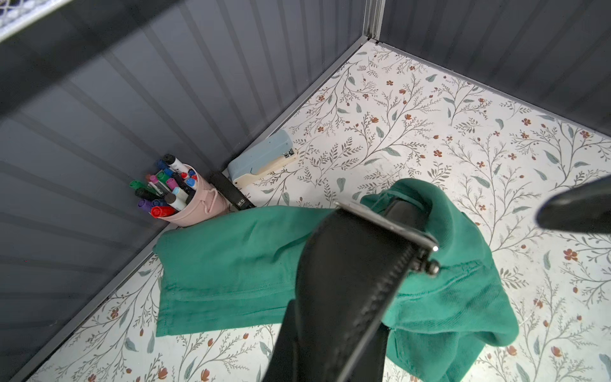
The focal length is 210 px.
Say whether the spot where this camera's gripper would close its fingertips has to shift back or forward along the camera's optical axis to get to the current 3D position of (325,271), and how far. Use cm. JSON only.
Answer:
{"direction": "back", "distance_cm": 2.3}

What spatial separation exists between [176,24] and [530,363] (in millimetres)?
669

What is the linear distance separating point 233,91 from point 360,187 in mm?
312

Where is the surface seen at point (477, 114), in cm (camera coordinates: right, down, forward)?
(38.1, -15.9, 47.4)

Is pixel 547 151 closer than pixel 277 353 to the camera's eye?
No

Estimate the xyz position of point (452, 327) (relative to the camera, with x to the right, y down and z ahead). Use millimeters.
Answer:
(123, 108, 180)

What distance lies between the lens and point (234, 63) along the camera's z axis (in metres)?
0.394

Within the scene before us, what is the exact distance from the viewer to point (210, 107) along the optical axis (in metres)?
0.405

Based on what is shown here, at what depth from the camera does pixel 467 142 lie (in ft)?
1.473

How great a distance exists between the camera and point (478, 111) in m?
0.475

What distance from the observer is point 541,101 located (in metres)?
0.500

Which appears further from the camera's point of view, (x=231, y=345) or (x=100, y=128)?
(x=231, y=345)

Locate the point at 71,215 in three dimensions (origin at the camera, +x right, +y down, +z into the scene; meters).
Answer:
(-0.359, 0.035, 0.328)

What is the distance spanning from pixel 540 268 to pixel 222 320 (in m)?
0.529

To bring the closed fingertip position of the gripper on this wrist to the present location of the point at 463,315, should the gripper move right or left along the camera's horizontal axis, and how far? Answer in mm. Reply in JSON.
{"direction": "right", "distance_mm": 130}

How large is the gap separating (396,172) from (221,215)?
1.183 ft

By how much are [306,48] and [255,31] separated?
155 mm

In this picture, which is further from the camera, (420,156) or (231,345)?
(420,156)

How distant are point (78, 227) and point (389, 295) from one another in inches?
19.02

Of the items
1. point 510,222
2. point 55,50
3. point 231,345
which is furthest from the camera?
point 510,222

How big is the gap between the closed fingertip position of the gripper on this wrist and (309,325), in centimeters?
3.5

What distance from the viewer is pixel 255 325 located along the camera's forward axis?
35.9 cm

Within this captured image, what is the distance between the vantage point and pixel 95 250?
0.387m

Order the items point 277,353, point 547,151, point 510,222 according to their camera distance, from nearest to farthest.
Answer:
point 277,353 < point 510,222 < point 547,151

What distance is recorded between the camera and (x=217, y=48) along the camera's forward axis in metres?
0.359

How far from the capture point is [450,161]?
437 millimetres

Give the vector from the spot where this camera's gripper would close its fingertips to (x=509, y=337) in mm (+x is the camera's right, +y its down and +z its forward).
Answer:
(192, 78, 106)
